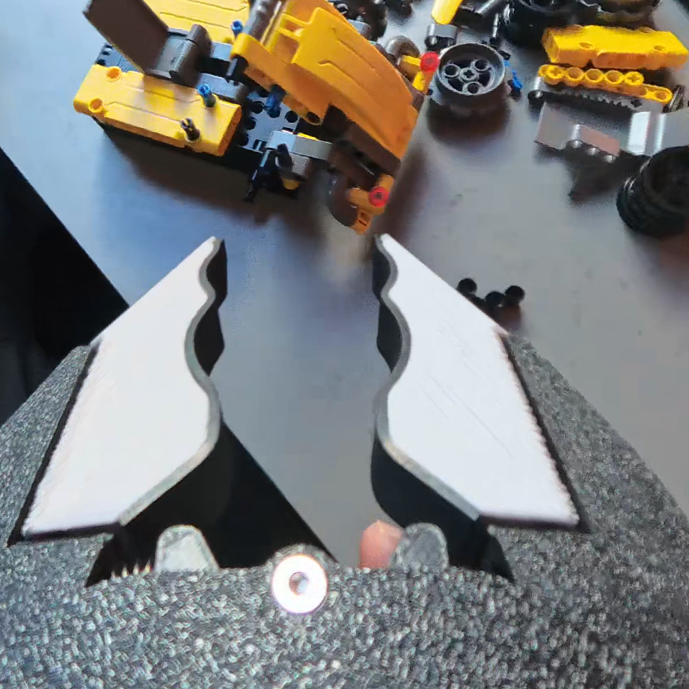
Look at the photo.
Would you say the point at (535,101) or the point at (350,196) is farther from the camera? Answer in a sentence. The farther one is the point at (535,101).
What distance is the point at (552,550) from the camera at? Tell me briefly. Somewhere near 2.6 in.
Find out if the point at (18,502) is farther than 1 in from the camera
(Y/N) Y.
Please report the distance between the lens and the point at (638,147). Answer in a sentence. Its depth is about 7.7 in.
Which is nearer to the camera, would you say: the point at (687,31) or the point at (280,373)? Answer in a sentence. It looks like the point at (280,373) is nearer.
